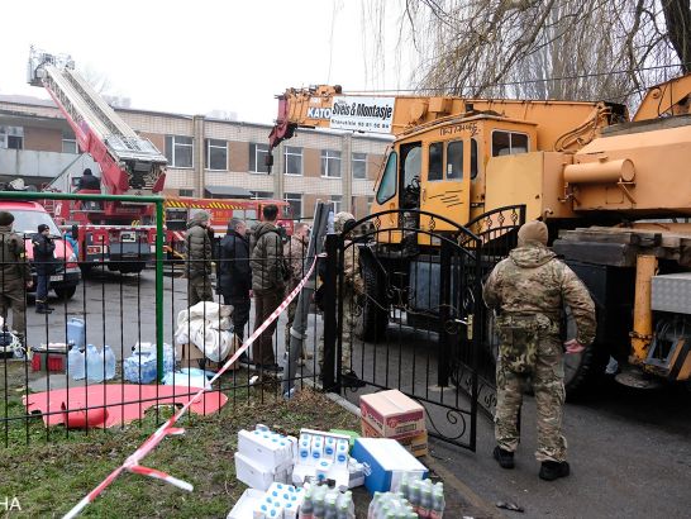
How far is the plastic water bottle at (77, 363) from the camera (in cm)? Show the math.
Edges: (75, 346), (75, 380)
Actual size ≈ 36.0 cm
Size in pixels = 380 - 346 = 34 px
Focal length ≈ 590 px
Distance = focal length × actual size / size in pixels = 590 × 36.0 / 34 = 624.7 cm
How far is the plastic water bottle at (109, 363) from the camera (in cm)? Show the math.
Edges: (108, 345), (110, 379)
Actual size ≈ 37.3 cm
Size in pixels = √((110 - 108)² + (379 - 345)²) = 34 px
Distance = focal length × actual size / size in pixels = 590 × 37.3 / 34 = 647.3 cm
